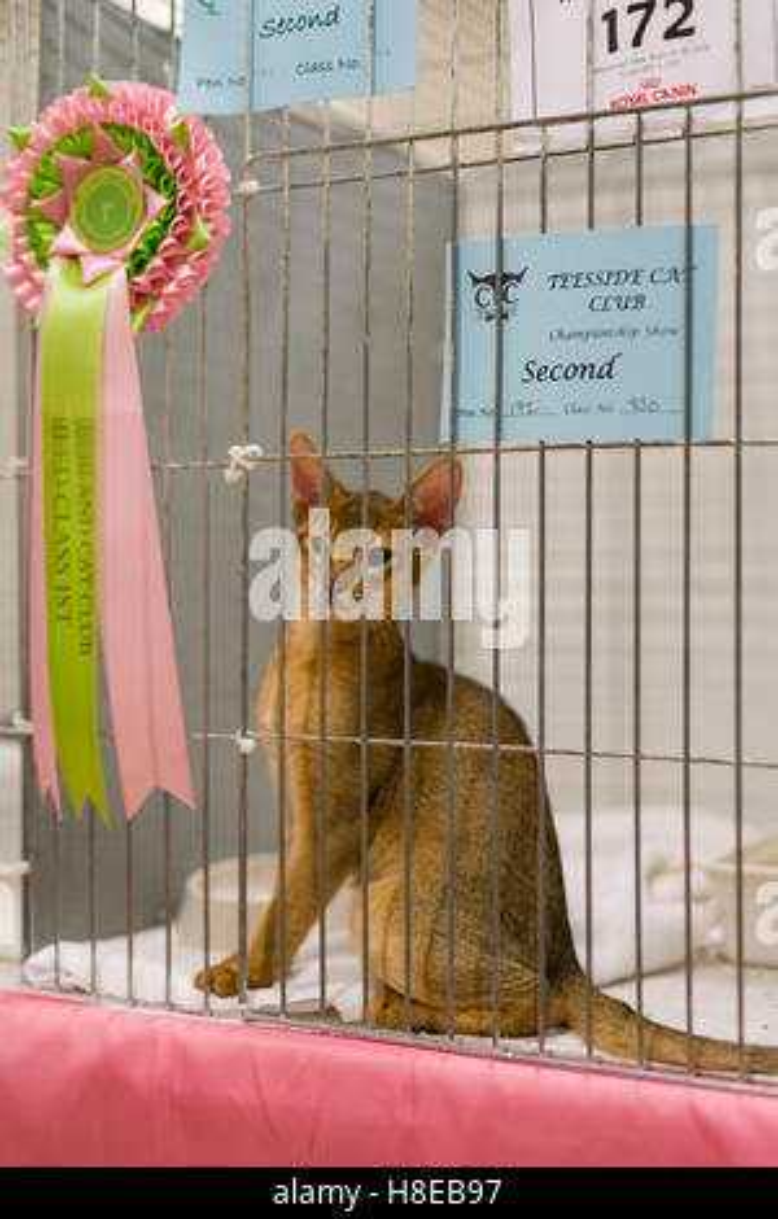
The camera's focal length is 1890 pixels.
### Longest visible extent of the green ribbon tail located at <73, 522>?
12.1 inches

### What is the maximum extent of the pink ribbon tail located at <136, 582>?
11.7 inches

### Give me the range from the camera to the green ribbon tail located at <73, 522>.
41.8 inches

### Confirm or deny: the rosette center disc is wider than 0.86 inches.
yep

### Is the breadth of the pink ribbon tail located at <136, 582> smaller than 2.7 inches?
yep

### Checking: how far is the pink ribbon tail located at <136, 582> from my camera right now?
41.2 inches

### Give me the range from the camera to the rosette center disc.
41.4 inches

